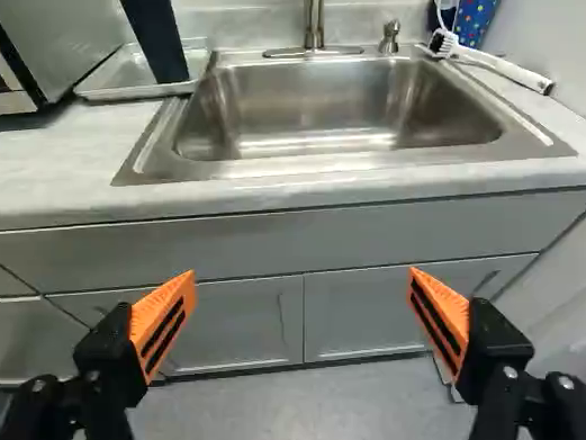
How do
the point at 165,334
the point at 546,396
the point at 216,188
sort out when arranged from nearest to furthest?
1. the point at 546,396
2. the point at 165,334
3. the point at 216,188

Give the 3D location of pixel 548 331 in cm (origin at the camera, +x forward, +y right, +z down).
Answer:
(52.9, 52.1, 22.7)

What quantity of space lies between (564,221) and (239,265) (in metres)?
0.532

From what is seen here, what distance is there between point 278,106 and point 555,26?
58.4 cm

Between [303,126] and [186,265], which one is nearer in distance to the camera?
[186,265]

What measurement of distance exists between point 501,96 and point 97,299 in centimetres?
82.6

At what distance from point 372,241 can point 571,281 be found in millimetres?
409

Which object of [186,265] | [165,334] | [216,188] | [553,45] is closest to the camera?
[165,334]

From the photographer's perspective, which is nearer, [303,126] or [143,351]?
[143,351]

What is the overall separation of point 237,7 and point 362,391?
3.944 ft

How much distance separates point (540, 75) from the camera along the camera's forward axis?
1.579ft

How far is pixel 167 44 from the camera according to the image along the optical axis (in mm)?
512

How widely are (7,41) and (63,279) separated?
357mm

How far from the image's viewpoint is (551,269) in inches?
20.53

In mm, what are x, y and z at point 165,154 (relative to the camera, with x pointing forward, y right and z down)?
(385, -181, -93)

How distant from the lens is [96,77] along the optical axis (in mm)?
552

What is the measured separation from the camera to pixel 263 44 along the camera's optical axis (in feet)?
2.371

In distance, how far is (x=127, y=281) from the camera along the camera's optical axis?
17.62 inches

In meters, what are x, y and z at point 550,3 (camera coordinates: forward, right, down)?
(0.461, 0.478, -0.401)

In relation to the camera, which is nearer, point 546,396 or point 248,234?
point 546,396

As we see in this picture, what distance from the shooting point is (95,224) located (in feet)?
1.136

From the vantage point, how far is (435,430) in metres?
0.826

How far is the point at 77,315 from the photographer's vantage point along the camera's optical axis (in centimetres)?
52.6
